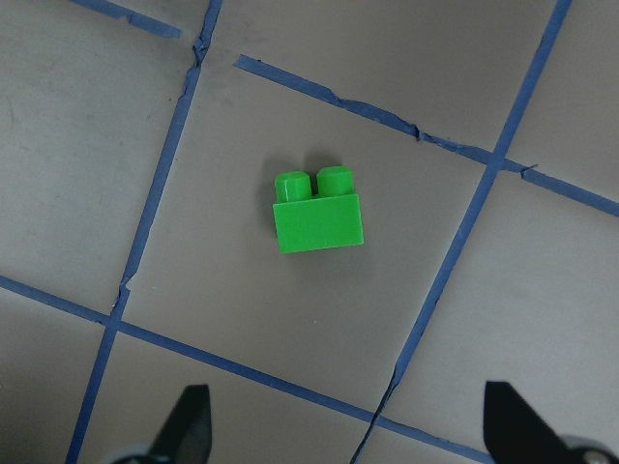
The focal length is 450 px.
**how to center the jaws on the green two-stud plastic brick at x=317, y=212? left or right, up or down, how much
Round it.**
0 inches left and 2 inches up to line up with the green two-stud plastic brick at x=317, y=212.

